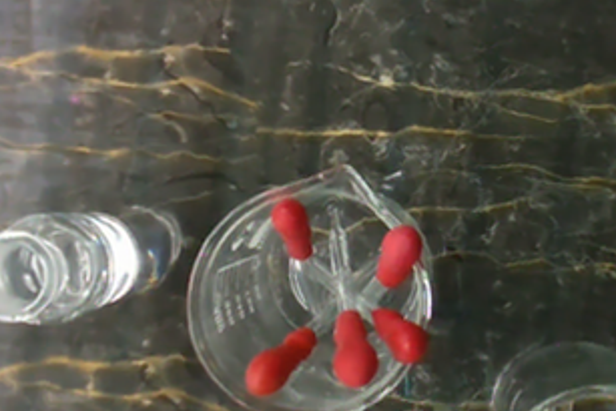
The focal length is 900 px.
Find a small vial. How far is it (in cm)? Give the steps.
Position in the image: (63, 263)
Opposite edges: (72, 214), (77, 316)
Size in pixels = √((77 - 72)² + (316 - 214)²) = 102 px
True size ≈ 4.4 cm
Distance = focal length × true size / size in pixels = 900 × 4.4 / 102 = 38.8 cm
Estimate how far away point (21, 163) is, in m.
0.427
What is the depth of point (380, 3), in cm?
42.3
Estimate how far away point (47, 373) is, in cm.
42.9
